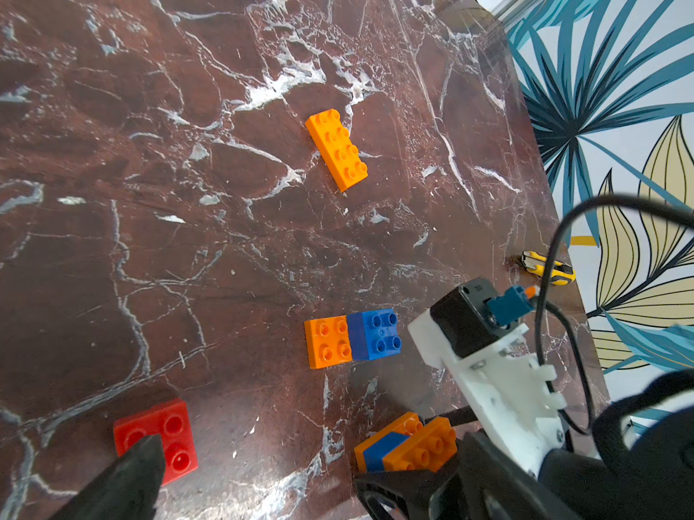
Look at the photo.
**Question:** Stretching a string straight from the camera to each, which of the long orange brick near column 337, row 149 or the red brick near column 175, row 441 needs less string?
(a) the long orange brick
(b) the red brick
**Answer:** b

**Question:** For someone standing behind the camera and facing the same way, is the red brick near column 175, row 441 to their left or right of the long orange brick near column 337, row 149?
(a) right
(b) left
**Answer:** b

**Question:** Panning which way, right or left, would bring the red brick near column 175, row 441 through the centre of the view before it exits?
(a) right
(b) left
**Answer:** b

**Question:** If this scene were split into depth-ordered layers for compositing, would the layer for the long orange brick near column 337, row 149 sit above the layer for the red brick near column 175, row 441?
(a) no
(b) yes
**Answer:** a

